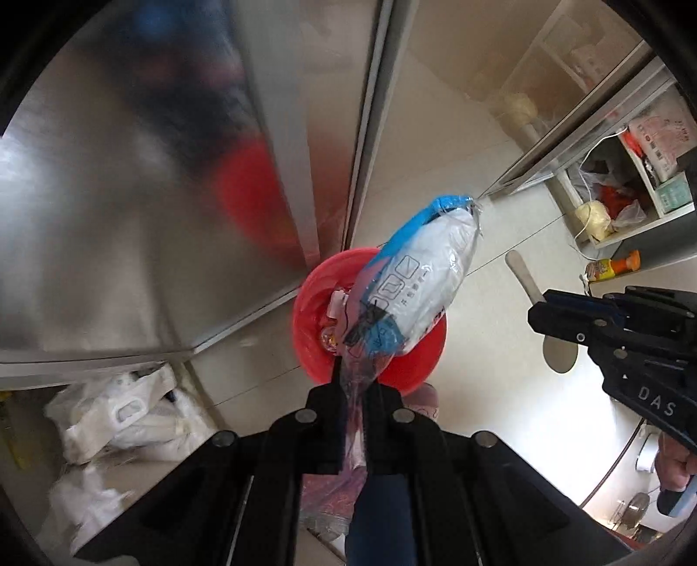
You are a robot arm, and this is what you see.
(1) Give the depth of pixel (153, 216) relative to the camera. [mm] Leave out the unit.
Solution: 116
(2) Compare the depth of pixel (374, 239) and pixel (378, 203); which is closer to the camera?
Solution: pixel (378, 203)
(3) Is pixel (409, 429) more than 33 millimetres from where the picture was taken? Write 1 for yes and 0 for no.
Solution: 1
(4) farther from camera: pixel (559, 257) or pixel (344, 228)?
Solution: pixel (559, 257)
